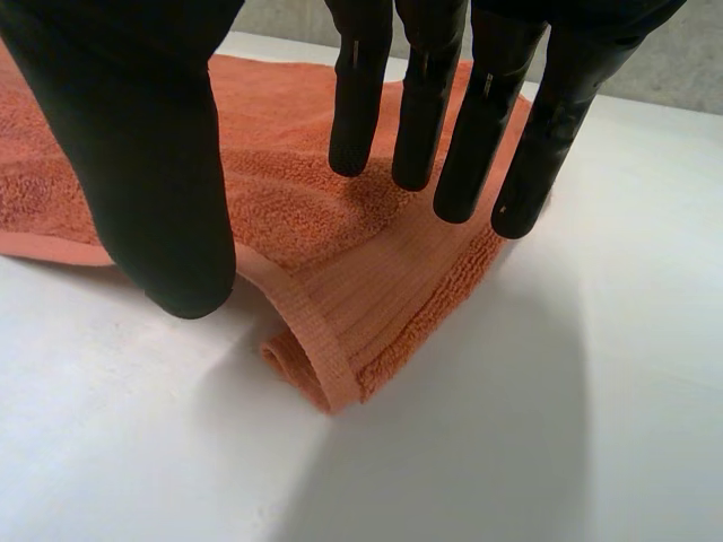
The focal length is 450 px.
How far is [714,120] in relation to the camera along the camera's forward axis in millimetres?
508

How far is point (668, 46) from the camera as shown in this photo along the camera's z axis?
530 mm

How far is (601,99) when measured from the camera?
554mm

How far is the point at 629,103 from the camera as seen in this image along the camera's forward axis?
0.552m

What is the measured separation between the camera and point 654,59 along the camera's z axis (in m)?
0.540

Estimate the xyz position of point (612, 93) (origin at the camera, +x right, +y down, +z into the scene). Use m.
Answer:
(0.333, -0.227, 0.574)

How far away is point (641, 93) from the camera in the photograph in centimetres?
56.3

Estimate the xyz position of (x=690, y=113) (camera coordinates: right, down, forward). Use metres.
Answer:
(0.407, -0.188, 0.539)

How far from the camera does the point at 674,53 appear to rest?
0.530m

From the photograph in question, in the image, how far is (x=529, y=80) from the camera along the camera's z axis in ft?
1.965

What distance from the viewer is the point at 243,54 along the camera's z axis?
1.963 ft
